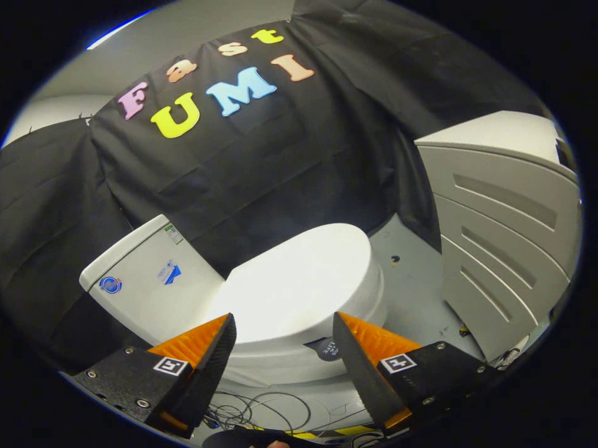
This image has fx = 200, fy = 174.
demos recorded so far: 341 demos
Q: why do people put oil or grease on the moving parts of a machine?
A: it cuts down friction so the parts move smoothly and wear out more slowly.
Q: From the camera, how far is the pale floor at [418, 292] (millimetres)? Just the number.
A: 621
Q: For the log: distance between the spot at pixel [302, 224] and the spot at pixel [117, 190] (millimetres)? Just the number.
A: 1240
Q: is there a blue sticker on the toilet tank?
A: yes, there is
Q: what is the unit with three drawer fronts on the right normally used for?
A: it's normally used for storing things.
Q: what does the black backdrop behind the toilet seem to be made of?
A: some kind of fabric
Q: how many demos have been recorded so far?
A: 341 demos
